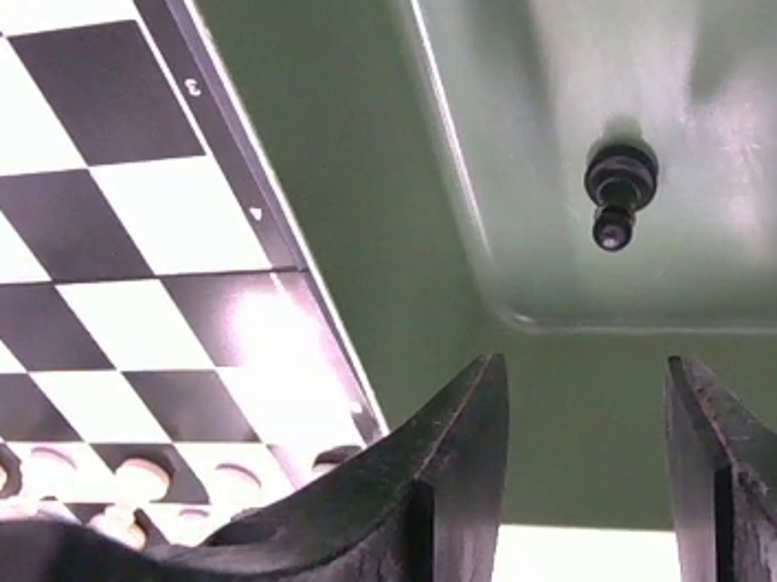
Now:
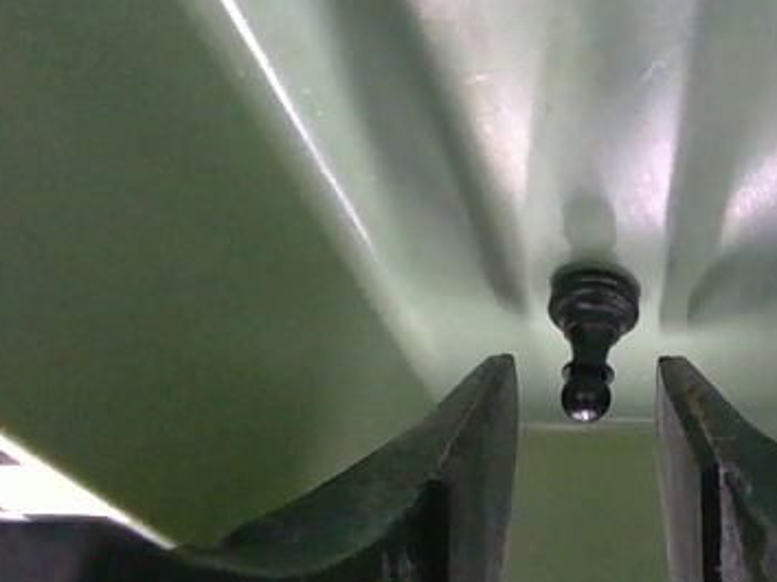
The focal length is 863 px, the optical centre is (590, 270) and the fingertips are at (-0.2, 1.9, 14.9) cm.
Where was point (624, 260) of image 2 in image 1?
[647, 137]
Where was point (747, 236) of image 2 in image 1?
[743, 117]
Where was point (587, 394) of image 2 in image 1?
[614, 227]
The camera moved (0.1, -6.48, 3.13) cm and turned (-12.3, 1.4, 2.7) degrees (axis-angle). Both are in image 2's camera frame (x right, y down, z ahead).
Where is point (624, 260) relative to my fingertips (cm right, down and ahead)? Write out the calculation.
Match in image 1: (647, 137)
Lens distortion: small
Without the rotation = (647, 137) rotated by (12.3, -1.4, -2.7) degrees = (617, -64)
Parallax in y = -64 − 260 = -324 px
Pixels from centre = -64 − 270 = -334 px
Depth = (focal length × move down − pixels from centre × move ahead) ÷ parallax = (863 × (-6.48) − (-334) × 3.13) ÷ (-324) = (-5592.24 − (-1045.42)) ÷ (-324) = -4546.82 ÷ (-324) = 14.0 cm
Right of the camera = (x − centre x) × depth ÷ focal length = (624 − 590) × 14.0 ÷ 863 = 0.6 cm
Down from the camera = (y − centre y) × depth ÷ focal length = (260 − 270) × 14.0 ÷ 863 = -0.2 cm
From the fingertips = (right, down, depth) − fingertips = (0.6, -0.2, 14.0) − (-0.2, 1.9, 14.9) = (0.8, -2.1, -0.9) cm
Between the fingers? no
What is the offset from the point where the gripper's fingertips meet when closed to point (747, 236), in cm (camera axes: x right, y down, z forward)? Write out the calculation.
Match in image 1: (743, 117)
Lens distortion: small
Without the rotation = (743, 117) rotated by (12.3, -1.4, -2.7) degrees = (718, -91)
Parallax in y = -91 − 236 = -327 px
Pixels from centre = -91 − 270 = -361 px
Depth = (focal length × move down − pixels from centre × move ahead) ÷ parallax = (863 × (-6.48) − (-361) × 3.13) ÷ (-327) = (-5592.24 − (-1129.93)) ÷ (-327) = -4462.31 ÷ (-327) = 13.6 cm
Right of the camera = (x − centre x) × depth ÷ focal length = (747 − 590) × 13.6 ÷ 863 = 2.5 cm
Down from the camera = (y − centre y) × depth ÷ focal length = (236 − 270) × 13.6 ÷ 863 = -0.5 cm
From the fingertips = (right, down, depth) − fingertips = (2.5, -0.5, 13.6) − (-0.2, 1.9, 14.9) = (2.7, -2.4, -1.3) cm
Between the fingers? no
